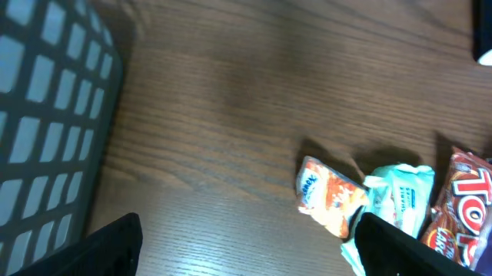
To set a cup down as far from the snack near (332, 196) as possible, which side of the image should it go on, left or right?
Left
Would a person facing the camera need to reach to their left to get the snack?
Yes
